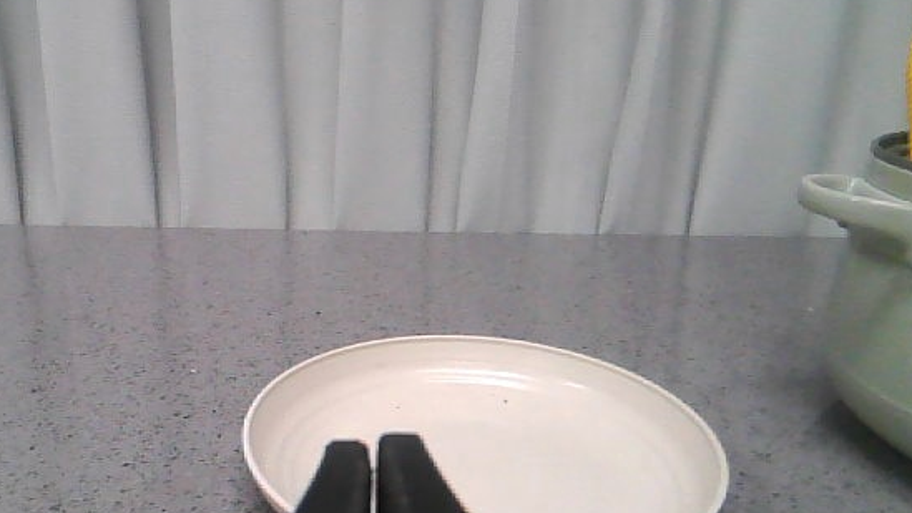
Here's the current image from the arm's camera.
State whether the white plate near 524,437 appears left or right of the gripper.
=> right
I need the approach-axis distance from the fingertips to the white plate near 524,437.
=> 22.6 centimetres
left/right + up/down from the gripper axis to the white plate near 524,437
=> 7.6 centimetres right, then 13.3 centimetres down
